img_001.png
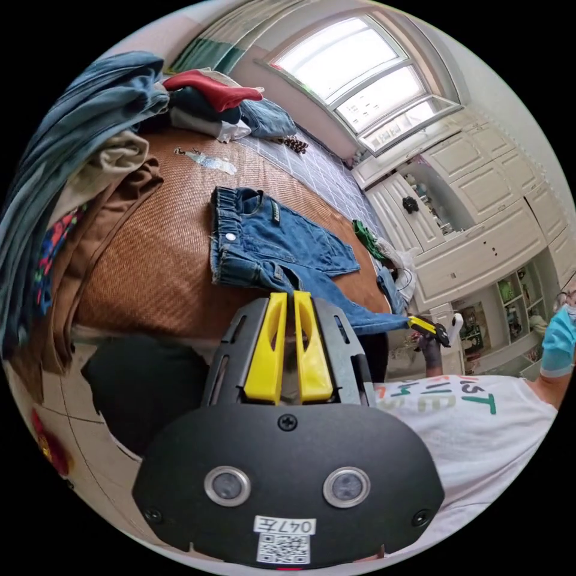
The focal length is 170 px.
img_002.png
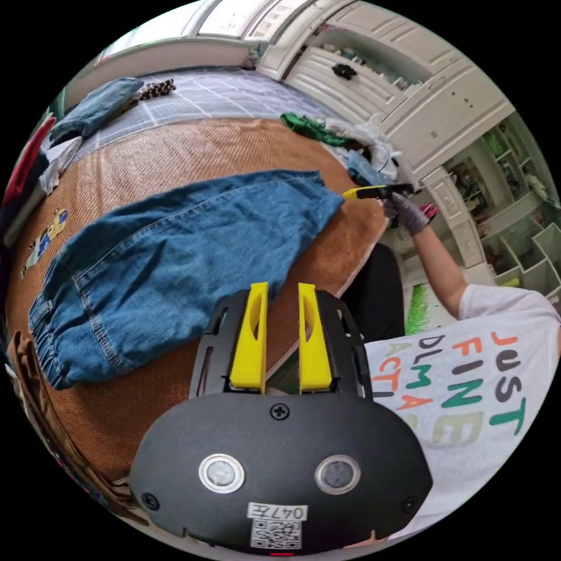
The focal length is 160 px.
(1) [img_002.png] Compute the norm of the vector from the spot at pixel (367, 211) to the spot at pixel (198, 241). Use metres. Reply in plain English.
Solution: Going straight from the spot at pixel (367, 211) to the spot at pixel (198, 241) covers 0.70m.
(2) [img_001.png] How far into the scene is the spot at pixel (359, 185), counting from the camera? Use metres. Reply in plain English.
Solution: The spot at pixel (359, 185) appears at a camera distance of 2.14m.
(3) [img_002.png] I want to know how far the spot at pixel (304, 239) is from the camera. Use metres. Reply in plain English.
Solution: The depth at the spot at pixel (304, 239) is 0.36m.
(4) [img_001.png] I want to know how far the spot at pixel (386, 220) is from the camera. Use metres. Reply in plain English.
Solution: In camera coordinates, the spot at pixel (386, 220) has a depth of 1.91m.
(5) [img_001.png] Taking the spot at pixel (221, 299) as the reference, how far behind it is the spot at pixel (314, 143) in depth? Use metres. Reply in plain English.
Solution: The depth of the spot at pixel (314, 143) minus the depth of the spot at pixel (221, 299) comes out to 1.53m.
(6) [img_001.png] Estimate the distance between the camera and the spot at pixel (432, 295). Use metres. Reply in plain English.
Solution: The camera sees the spot at pixel (432, 295) at a depth of 1.47m.
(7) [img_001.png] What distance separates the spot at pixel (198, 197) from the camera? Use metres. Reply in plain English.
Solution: The spot at pixel (198, 197) has a depth from the camera of 0.33m.
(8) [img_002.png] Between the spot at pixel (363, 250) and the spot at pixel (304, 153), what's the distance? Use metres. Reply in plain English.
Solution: A string stretched from the spot at pixel (363, 250) to the spot at pixel (304, 153) would measure 0.50m.
